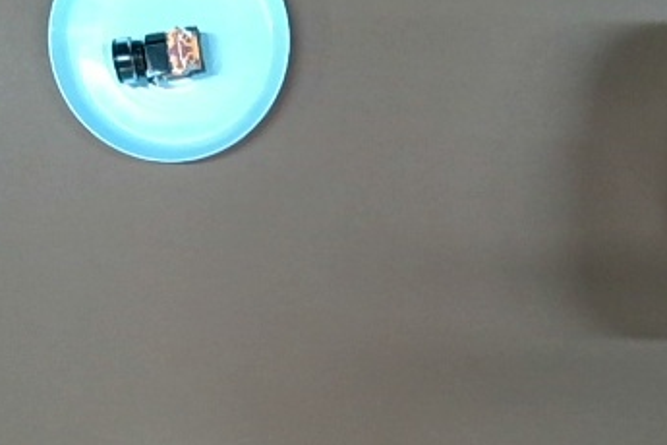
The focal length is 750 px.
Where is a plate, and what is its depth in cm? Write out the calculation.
Location: (242, 99)
Endpoints: (49, 39), (290, 39)
Apparent size = 290 − 49 = 241 px
Real size ≈ 18.6 cm
Distance = focal length × real size / apparent size = 750 × 18.6 / 241 = 57.9 cm
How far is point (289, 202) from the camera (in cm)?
60.9
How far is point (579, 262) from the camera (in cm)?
61.7
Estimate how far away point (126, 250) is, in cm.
61.2
